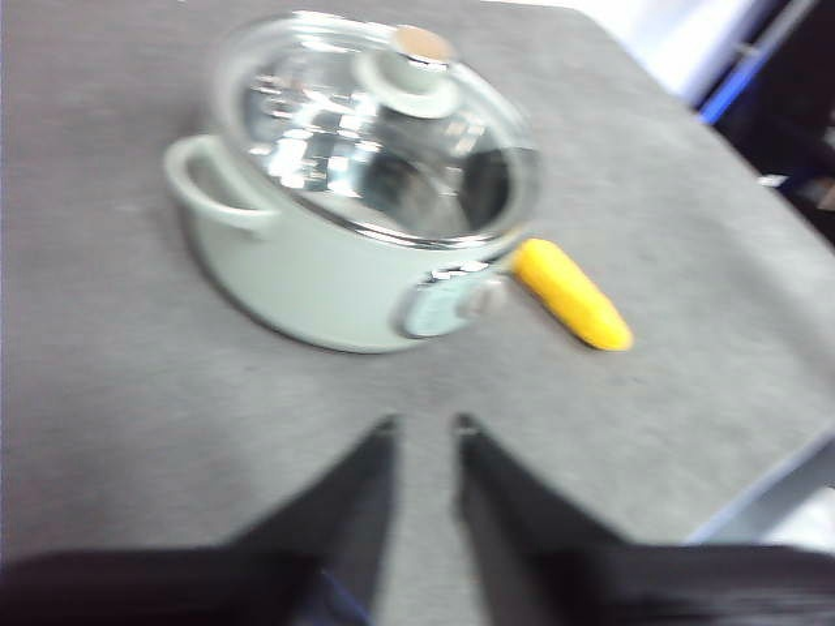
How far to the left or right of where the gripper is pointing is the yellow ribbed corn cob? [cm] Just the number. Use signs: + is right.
+11.0

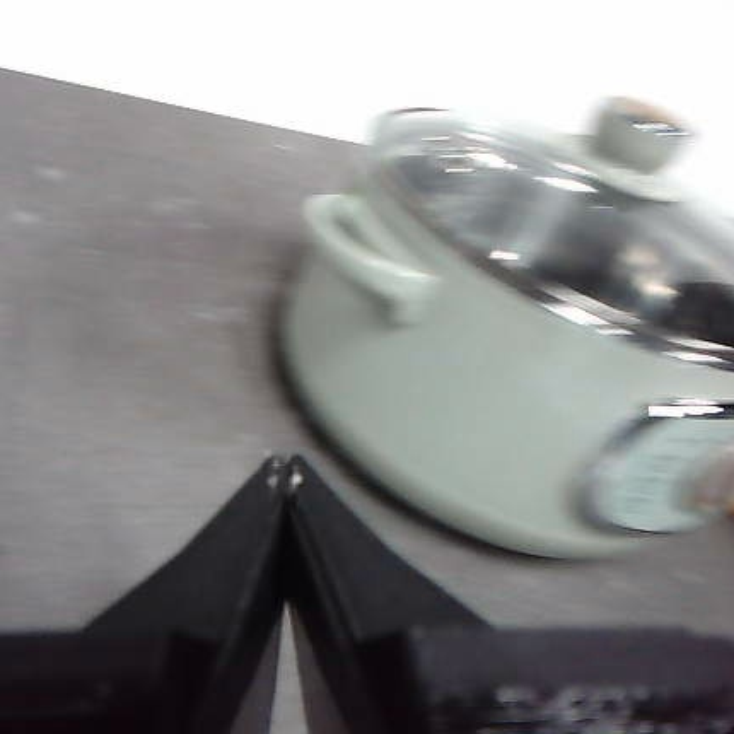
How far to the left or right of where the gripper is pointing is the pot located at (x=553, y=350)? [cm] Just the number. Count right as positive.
+10.5

